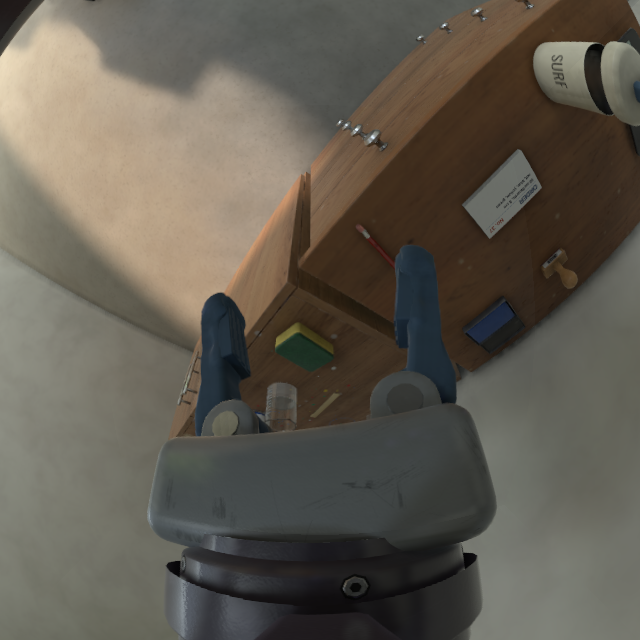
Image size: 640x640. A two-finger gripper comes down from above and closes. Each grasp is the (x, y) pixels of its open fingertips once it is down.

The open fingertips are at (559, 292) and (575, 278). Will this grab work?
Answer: No

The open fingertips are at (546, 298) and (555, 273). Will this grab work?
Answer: No

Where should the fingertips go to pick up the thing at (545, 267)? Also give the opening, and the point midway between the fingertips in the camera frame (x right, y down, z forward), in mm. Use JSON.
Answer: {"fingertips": [[554, 278], [574, 269]], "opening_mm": 56, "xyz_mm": [438, -82, 346]}

